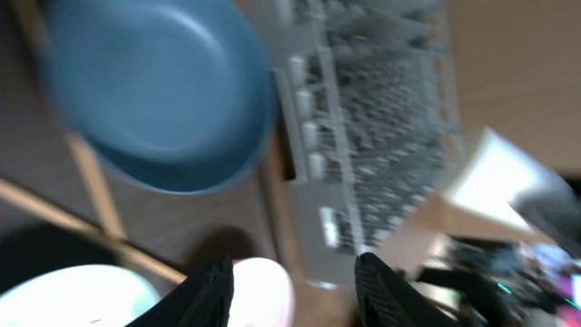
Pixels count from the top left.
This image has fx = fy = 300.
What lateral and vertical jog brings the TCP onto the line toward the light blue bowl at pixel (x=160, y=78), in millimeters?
left 130 millimeters, up 21 millimeters

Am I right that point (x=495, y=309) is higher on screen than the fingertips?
no

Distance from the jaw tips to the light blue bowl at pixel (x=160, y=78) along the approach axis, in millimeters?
225 millimeters

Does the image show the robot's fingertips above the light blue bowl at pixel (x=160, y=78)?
no

